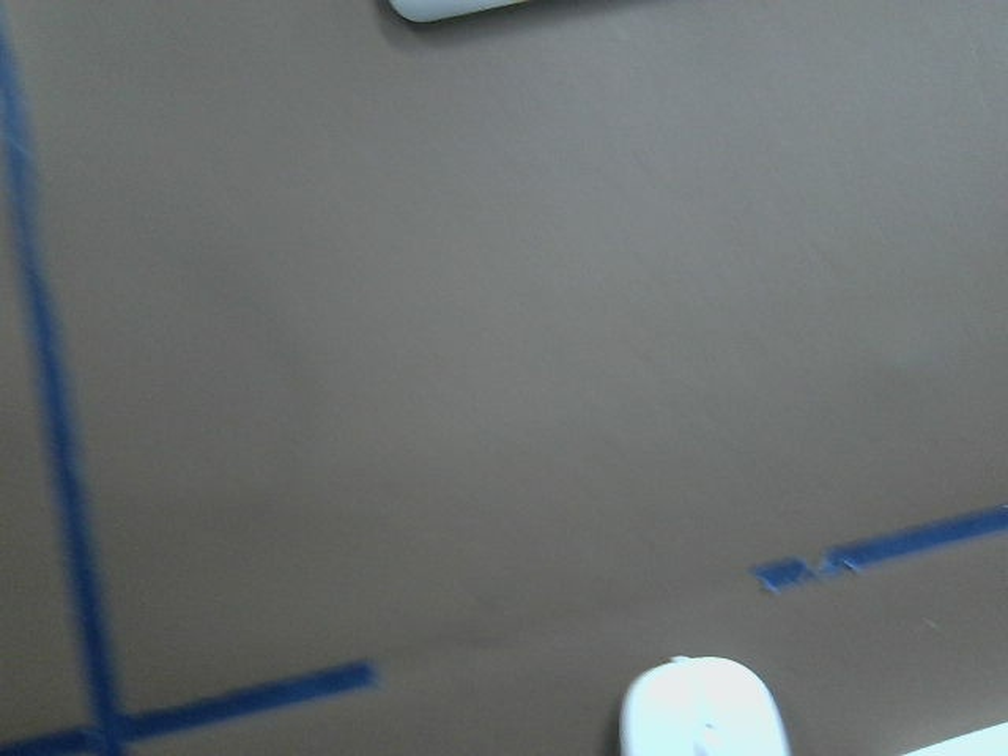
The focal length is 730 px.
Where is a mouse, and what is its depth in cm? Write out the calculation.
Pixel: (704, 704)
Edges: (622, 706), (775, 706)
Size in pixels = 775 - 622 = 153 px
Physical size ≈ 5.4 cm
Distance from the camera = focal length × physical size / size in pixels = 730 × 5.4 / 153 = 25.8 cm
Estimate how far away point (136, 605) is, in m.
0.253
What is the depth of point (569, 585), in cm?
26.8
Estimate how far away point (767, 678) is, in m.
0.274
